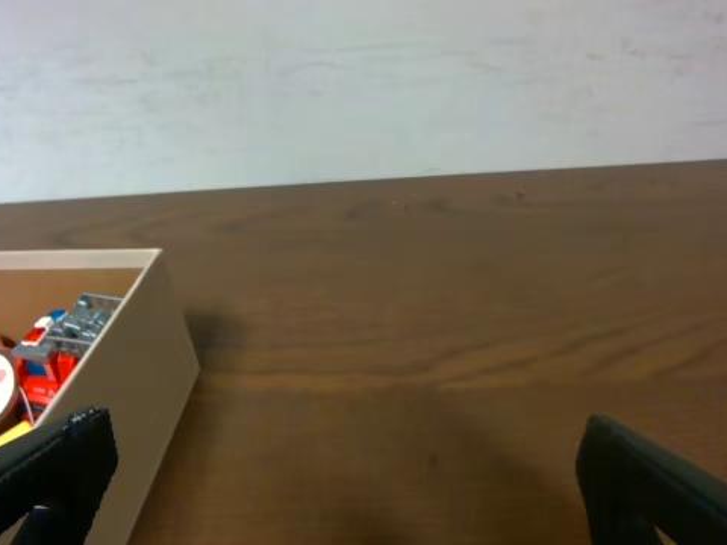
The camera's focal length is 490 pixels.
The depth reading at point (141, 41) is 0.51 m.
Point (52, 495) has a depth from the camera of 0.08 m.
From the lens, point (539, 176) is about 0.61 m away.
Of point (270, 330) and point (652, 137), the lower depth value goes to point (270, 330).
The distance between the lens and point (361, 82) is 0.55 m.
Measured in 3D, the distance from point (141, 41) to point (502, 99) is 0.40 m.
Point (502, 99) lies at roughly 0.57 m from the camera.
